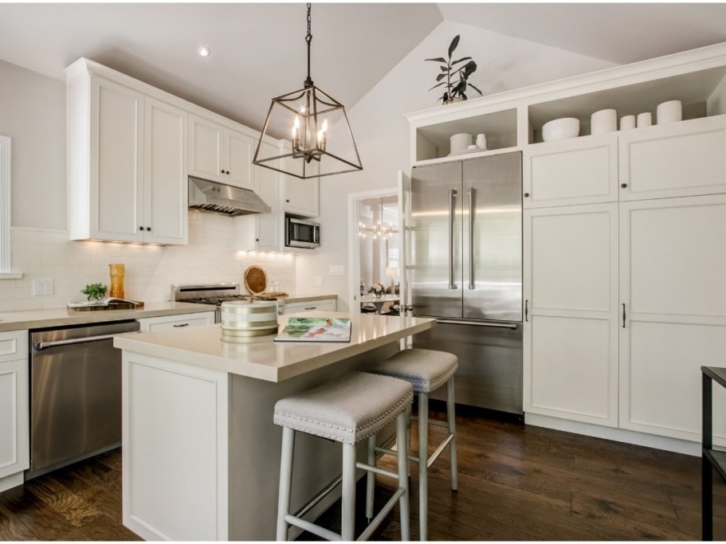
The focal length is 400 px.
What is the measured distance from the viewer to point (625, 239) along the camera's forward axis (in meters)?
2.70

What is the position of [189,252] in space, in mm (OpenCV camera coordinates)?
(-1581, -174, 3567)

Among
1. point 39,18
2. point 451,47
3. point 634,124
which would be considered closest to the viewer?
point 39,18

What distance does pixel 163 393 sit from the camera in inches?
60.0

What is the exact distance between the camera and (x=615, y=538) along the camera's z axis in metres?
1.73

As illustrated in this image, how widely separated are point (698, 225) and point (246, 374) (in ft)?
9.34

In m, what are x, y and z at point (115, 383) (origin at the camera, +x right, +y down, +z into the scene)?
(-1.57, 0.70, 2.47)

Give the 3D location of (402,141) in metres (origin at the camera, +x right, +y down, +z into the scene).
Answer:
(0.40, -1.34, 4.07)

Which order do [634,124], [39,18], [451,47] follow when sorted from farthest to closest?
[451,47]
[634,124]
[39,18]

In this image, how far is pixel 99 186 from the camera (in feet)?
8.72

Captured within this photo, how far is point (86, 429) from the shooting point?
2.34m

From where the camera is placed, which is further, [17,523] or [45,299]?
[45,299]

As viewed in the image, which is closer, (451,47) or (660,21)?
(660,21)

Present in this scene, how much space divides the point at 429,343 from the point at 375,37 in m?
2.82

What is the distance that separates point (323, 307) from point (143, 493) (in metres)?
2.83

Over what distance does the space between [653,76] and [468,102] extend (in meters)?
1.22

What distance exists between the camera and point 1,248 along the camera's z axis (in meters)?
2.46

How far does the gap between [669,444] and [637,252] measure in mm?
1285

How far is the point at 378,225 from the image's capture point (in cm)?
744

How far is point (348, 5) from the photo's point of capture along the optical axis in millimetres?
3217

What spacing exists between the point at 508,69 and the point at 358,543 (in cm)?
373

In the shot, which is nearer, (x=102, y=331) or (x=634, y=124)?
(x=102, y=331)

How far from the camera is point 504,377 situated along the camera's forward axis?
3104 millimetres
